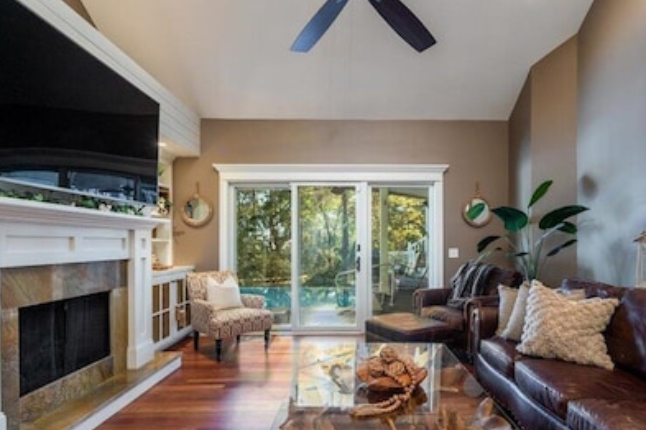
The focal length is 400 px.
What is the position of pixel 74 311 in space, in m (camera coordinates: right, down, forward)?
(-1.80, 0.72, 3.08)

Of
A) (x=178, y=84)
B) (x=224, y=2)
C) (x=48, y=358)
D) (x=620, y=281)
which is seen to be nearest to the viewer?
(x=48, y=358)

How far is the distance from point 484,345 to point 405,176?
2711 millimetres

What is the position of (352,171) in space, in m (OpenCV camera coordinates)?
(0.41, -0.55, 5.22)

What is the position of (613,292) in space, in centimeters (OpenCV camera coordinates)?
(196, 53, 250)

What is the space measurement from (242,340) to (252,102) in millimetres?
2938

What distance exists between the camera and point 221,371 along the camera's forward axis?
373cm

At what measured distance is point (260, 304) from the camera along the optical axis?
473cm

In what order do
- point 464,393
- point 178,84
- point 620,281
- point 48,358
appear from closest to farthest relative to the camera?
1. point 464,393
2. point 48,358
3. point 620,281
4. point 178,84

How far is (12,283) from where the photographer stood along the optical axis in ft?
8.00

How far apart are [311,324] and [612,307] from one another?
3616mm

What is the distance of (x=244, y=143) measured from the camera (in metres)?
5.40

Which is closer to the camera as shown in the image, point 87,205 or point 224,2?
point 87,205

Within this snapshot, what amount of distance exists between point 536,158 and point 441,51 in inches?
63.0

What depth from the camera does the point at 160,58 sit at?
15.2ft

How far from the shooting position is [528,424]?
2.18 metres

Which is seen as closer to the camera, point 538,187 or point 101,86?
point 101,86

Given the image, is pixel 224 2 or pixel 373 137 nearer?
pixel 224 2

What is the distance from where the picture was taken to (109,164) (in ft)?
10.4

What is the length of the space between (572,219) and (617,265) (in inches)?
34.9

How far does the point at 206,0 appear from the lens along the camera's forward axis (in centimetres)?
403

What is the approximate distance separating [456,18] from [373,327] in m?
3.24

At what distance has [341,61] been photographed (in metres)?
4.60
